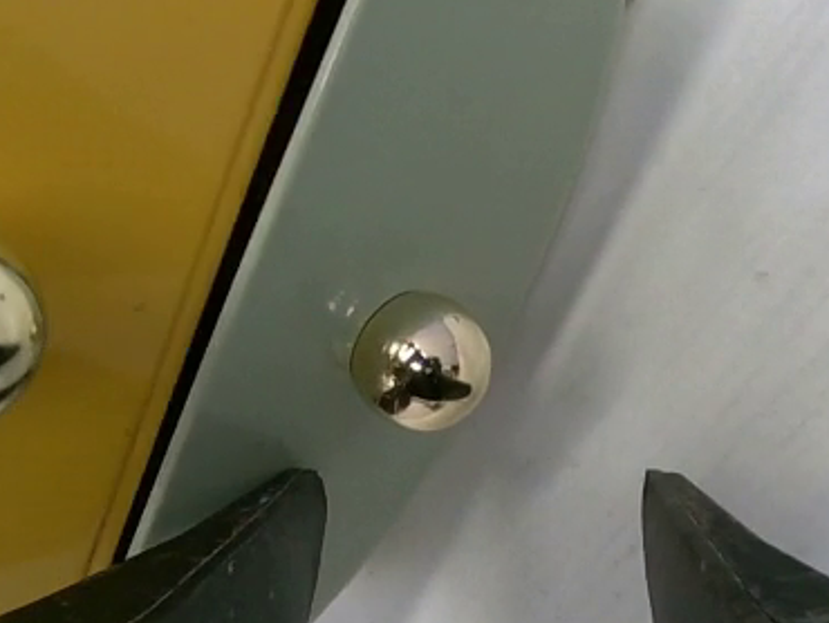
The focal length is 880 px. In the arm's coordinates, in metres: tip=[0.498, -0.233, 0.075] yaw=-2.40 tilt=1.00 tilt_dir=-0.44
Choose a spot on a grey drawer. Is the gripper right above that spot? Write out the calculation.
Grey drawer: pixel (458, 117)
Spot straight below the gripper: (606, 470)
Error right in the picture ≈ 0.007 m (as if seen from straight overhead; perspective puts the point's pixel left of the landing spot)
Error up in the picture ≈ 0.058 m
Picture right, in the arm's axes = (cos(yaw), sin(yaw)) = (cos(-2.40), sin(-2.40)) = (-0.737, -0.675)
Picture up, in the arm's axes = (-sin(yaw), cos(yaw)) = (0.675, -0.737)
Move = error right * picture right + error up * picture up = 0.007 * (-0.737, -0.675) + 0.058 * (0.675, -0.737) = (0.034, -0.047) m
Goal = tip + move = (0.498, -0.233) + (0.034, -0.047) = (0.532, -0.280) m
Distance to move = sqrt(0.034^2 + (-0.047)^2) = 0.058 m
Lined up (within 0.02 m)? 0.058 >= 0.02, so no
